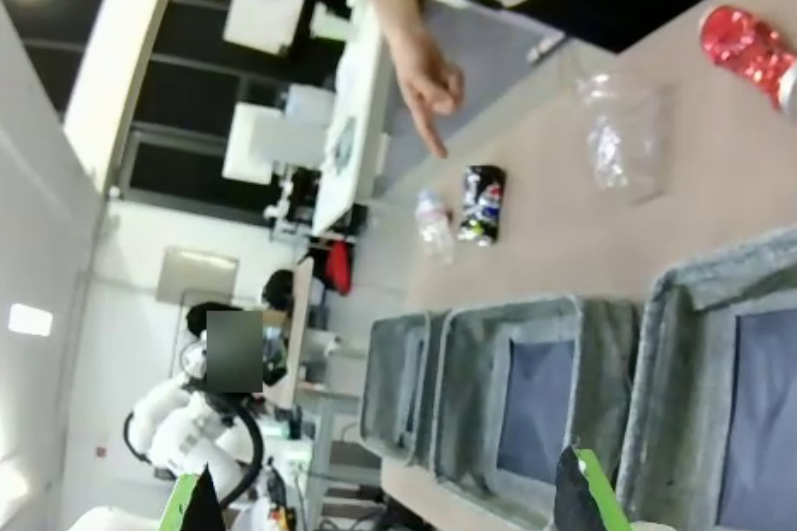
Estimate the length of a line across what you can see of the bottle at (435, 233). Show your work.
Actual size ≈ 12.8 cm
Edges: (427, 189), (441, 260)
Apparent size = √((441 − 427)² + (260 − 189)²) = 72 px
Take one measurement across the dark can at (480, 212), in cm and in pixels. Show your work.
Actual size ≈ 11.2 cm
Edges: (477, 242), (486, 166)
Apparent size = √((486 − 477)² + (242 − 166)²) = 77 px
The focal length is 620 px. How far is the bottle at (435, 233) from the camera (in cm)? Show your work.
Distance = focal length × actual size / apparent size = 620 × 12.8 / 72 = 110.2 cm
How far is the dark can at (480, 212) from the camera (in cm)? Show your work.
Distance = focal length × actual size / apparent size = 620 × 11.2 / 77 = 90.2 cm
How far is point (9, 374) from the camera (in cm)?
366.9
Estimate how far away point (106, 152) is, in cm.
547.9
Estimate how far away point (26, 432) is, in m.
4.072
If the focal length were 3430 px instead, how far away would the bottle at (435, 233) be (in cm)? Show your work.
Distance = focal length × actual size / apparent size = 3430 × 12.8 / 72 = 609.8 cm
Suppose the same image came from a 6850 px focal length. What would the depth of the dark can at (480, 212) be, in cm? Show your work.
Distance = focal length × actual size / apparent size = 6850 × 11.2 / 77 = 996.4 cm
